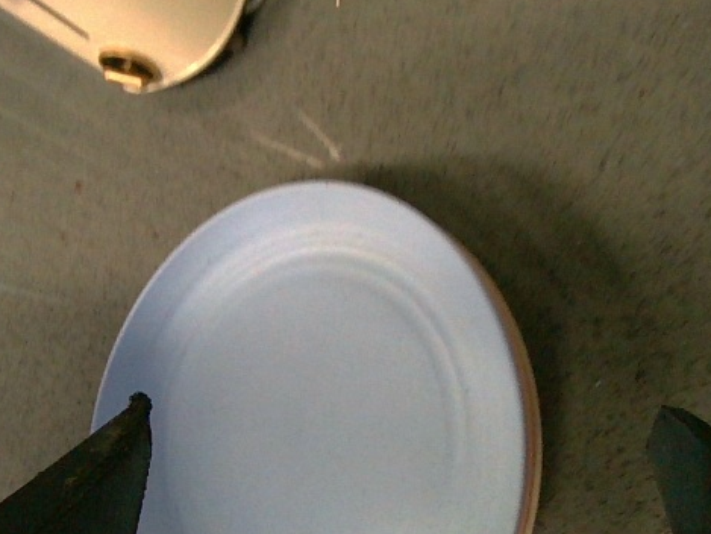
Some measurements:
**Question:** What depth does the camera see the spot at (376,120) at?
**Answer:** It's roughly 32 cm from the lens.

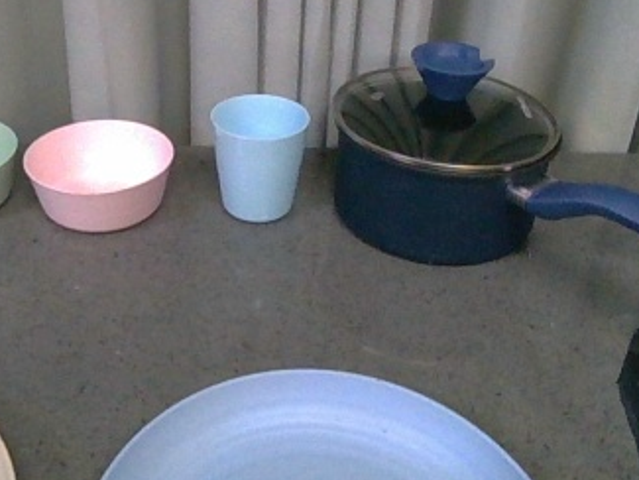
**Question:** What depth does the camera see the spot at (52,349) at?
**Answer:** It's roughly 49 cm from the lens.

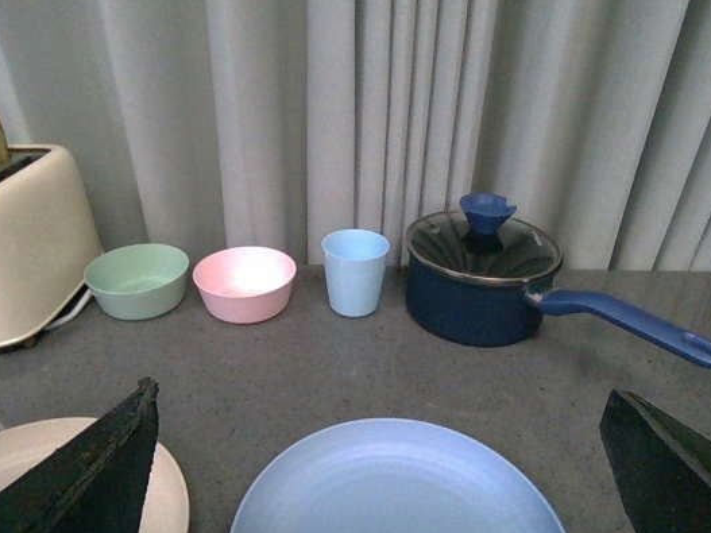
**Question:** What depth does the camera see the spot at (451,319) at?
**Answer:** It's roughly 57 cm from the lens.

